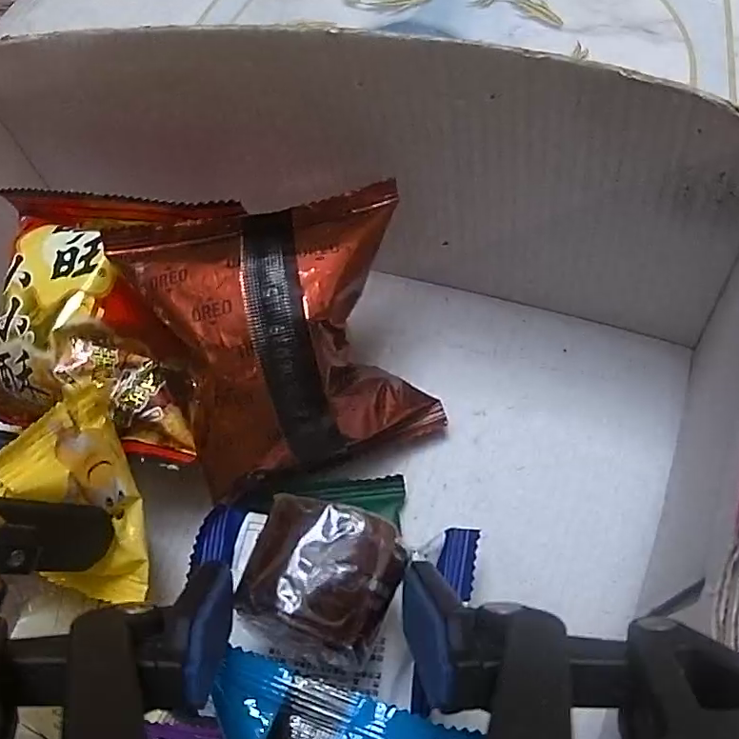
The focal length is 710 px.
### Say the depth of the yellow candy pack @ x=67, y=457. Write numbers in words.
seventeen centimetres

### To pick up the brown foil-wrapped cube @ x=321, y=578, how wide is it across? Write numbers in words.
three centimetres

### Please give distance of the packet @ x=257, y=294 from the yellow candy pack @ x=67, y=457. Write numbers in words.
seven centimetres

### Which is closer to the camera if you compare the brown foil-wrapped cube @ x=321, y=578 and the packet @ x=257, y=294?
the brown foil-wrapped cube

